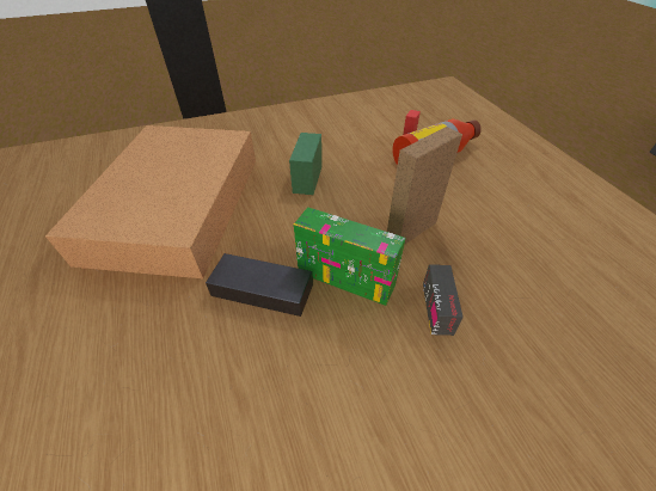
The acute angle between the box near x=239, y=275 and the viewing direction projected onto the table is 74 degrees.
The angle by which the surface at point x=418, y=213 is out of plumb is 0 degrees.
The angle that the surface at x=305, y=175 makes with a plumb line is 0 degrees.
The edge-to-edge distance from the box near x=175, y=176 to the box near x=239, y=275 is 21 millimetres.
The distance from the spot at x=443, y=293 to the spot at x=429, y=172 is 136 millimetres.
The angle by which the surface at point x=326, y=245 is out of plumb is 0 degrees.
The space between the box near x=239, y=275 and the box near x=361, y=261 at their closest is 9 millimetres.
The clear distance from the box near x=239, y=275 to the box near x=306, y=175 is 161 millimetres.
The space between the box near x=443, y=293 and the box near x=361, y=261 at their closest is 33 millimetres.
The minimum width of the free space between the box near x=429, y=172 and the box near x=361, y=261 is 60 millimetres.
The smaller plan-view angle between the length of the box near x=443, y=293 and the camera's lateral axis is 87 degrees.
